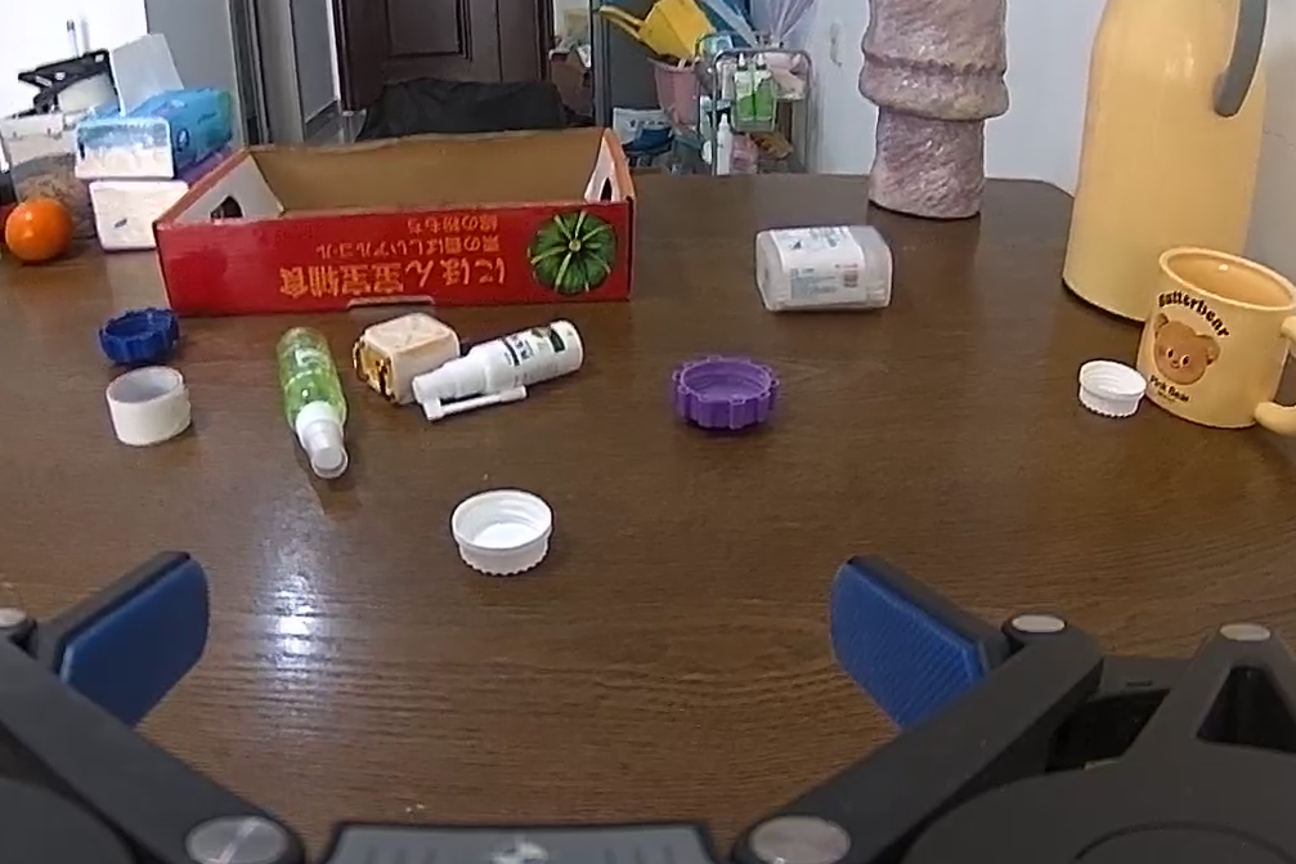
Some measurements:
Depth check: which is nearer the camera, the white cap at pixel [502, 531] or the red cardboard box? the white cap
Would you say the white cap at pixel [502, 531] is wider than 0.02 m? (yes/no) yes
How far does the white cap at pixel [502, 531] sit from the purple ridged cap at pixel [723, 392]? 0.161 m
